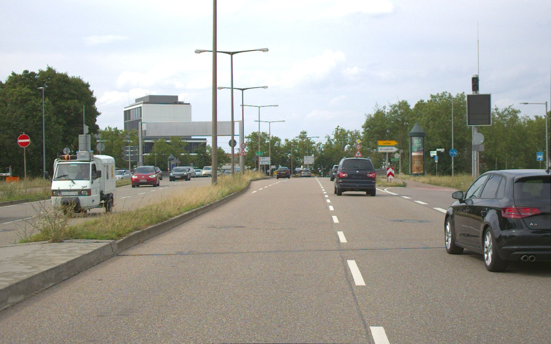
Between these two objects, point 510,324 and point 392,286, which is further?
point 392,286

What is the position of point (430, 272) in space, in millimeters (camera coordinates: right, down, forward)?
(2142, 1419, 13481)

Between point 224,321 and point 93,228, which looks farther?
point 93,228

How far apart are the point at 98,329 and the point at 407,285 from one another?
456 cm

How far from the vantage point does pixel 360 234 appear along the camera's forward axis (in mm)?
20403

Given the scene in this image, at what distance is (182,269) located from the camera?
44.5 ft

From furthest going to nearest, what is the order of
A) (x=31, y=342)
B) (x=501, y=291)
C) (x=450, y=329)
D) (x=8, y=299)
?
(x=501, y=291) → (x=8, y=299) → (x=450, y=329) → (x=31, y=342)

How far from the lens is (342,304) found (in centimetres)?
1047

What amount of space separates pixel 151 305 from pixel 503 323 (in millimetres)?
3552

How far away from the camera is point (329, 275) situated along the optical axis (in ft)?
42.7

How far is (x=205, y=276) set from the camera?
41.8 feet

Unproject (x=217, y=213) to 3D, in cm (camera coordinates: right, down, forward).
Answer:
(-156, 125, 2756)

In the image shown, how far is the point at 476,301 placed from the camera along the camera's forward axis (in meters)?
10.7

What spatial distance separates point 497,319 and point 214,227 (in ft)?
41.5

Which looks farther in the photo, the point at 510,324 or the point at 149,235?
the point at 149,235

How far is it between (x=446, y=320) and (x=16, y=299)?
424 centimetres

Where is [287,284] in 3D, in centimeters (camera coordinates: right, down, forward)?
(17, 140, 1200)

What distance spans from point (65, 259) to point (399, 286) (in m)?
4.31

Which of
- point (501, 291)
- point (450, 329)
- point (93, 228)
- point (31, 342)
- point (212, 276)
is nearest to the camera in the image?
point (31, 342)

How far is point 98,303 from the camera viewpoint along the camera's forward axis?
10274 mm

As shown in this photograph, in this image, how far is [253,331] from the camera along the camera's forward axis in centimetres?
872

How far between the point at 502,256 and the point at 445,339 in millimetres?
4978

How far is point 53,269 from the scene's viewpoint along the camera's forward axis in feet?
37.8
